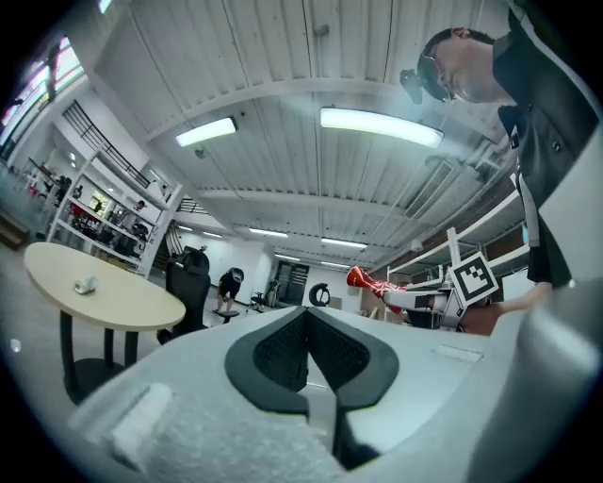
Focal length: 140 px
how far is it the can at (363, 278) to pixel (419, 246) 2.44 m
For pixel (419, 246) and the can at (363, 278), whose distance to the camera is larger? pixel (419, 246)
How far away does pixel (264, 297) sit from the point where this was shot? 4.22 m
